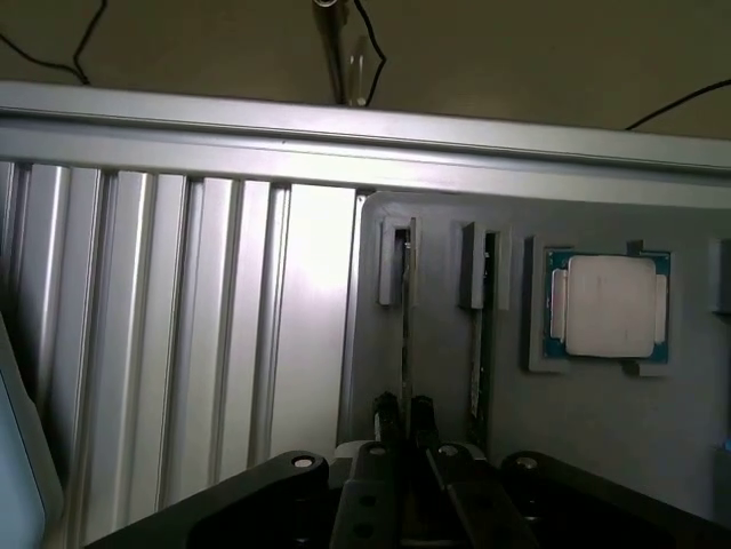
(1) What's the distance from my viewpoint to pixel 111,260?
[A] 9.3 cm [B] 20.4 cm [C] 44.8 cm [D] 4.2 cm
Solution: B
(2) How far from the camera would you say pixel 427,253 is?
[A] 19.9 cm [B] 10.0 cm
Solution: A
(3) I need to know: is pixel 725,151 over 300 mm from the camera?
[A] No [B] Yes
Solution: A
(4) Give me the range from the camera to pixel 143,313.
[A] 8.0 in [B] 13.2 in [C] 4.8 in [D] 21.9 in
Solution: A
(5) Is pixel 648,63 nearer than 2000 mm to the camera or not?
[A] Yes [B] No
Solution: A
